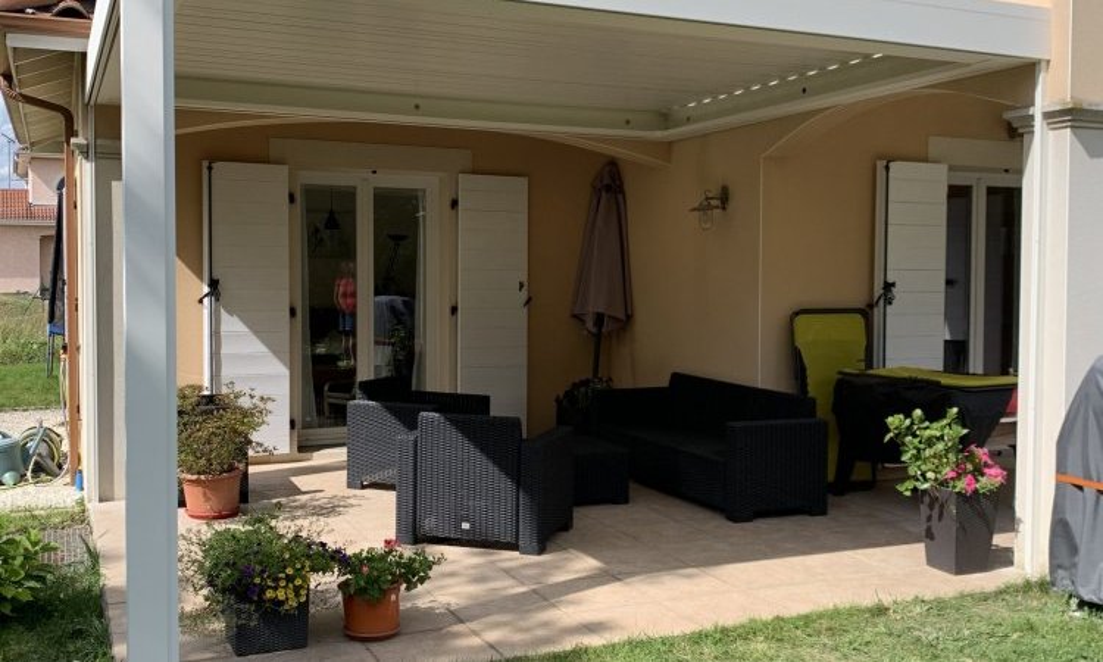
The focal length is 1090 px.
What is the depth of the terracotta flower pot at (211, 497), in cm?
628.1
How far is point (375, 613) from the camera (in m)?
4.227
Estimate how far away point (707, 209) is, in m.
7.717
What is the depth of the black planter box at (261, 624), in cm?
409.0
